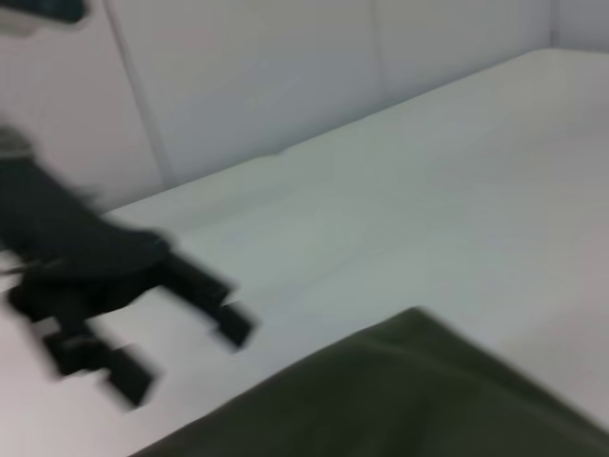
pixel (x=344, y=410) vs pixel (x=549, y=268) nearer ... pixel (x=344, y=410)
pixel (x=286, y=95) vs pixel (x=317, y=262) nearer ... pixel (x=317, y=262)
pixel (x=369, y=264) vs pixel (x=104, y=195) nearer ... pixel (x=369, y=264)
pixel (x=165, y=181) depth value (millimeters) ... 805
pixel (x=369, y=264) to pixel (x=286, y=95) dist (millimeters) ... 408
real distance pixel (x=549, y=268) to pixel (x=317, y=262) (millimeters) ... 201
